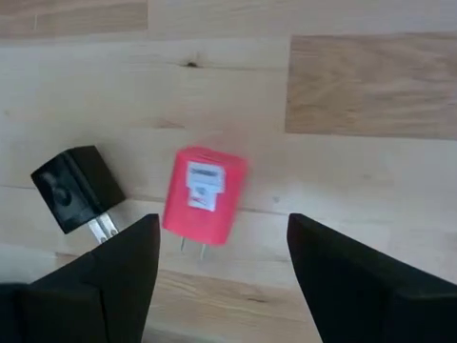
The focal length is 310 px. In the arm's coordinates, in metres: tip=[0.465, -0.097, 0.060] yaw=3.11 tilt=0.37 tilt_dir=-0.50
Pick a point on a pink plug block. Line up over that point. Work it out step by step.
Pink plug block: at (209, 171)
Spot straight below the gripper: (254, 189)
Gap right in the picture ≈ -0.014 m
Gap up in the picture ≈ 0.016 m
Picture right, in the arm's axes = (cos(yaw), sin(yaw)) = (cos(3.11), sin(3.11)) = (-1.000, 0.032)
Picture up, in the arm's axes = (-sin(yaw), cos(yaw)) = (-0.032, -1.000)
Move = gap right × picture right + gap up × picture up = -0.014 × (-1.000, 0.032) + 0.016 × (-0.032, -1.000) = (0.013, -0.016) m
Goal = tip + move = (0.465, -0.097) + (0.013, -0.016) = (0.478, -0.113) m
Length of the move = √(0.013² + (-0.016)²) = 0.021 m
Lined up already (within 0.02 m)? 0.021 ≥ 0.02, so no
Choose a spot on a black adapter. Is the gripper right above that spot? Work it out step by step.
Black adapter: at (74, 181)
Spot straight below the gripper: (254, 189)
Gap right in the picture ≈ -0.087 m
Gap up in the picture ≈ 0.007 m
Picture right, in the arm's axes = (cos(yaw), sin(yaw)) = (cos(3.11), sin(3.11)) = (-1.000, 0.032)
Picture up, in the arm's axes = (-sin(yaw), cos(yaw)) = (-0.032, -1.000)
Move = gap right × picture right + gap up × picture up = -0.087 × (-1.000, 0.032) + 0.007 × (-0.032, -1.000) = (0.087, -0.010) m
Goal = tip + move = (0.465, -0.097) + (0.087, -0.010) = (0.552, -0.107) m
Length of the move = √(0.087² + (-0.010)²) = 0.088 m
Lined up (within 0.02 m)? 0.088 ≥ 0.02, so no
